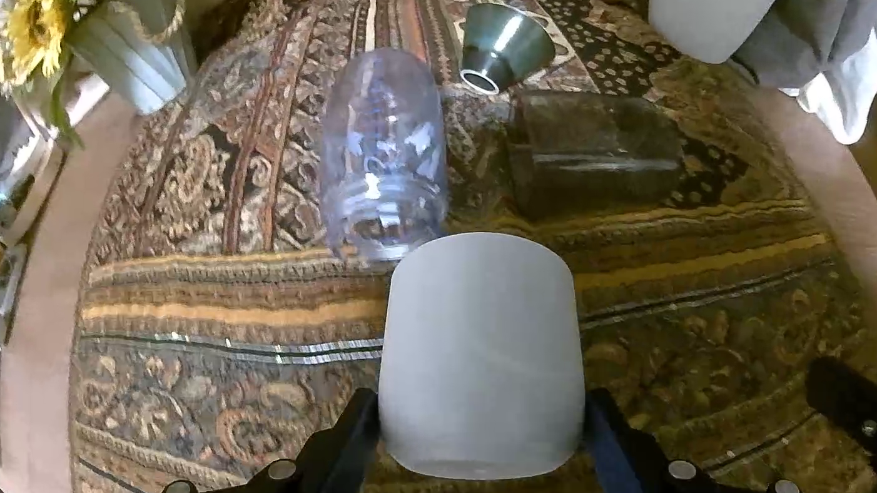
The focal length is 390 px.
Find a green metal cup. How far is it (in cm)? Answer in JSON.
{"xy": [508, 45], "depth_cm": 18.4}
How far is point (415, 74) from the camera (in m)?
0.18
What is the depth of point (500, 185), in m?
0.20
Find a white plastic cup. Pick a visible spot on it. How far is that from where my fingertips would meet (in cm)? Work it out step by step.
Where the fingertips would meet: pixel (479, 396), depth ≈ 13.1 cm
White plastic cup: pixel (480, 386), depth ≈ 9.9 cm
Ahead = object depth - fingertip depth = 9.9 - 13.1 = -3.2 cm
Right of the fingertips ≈ 0.0 cm
Down from the fingertips ≈ -1.1 cm
Distance = sqrt(ahead^2 + right^2 + down^2) = sqrt((-3.2)^2 + 0.0^2 + (-1.1)^2) = 3.4 cm
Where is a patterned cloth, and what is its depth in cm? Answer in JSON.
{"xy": [226, 339], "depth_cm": 17.1}
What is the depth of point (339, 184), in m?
0.16
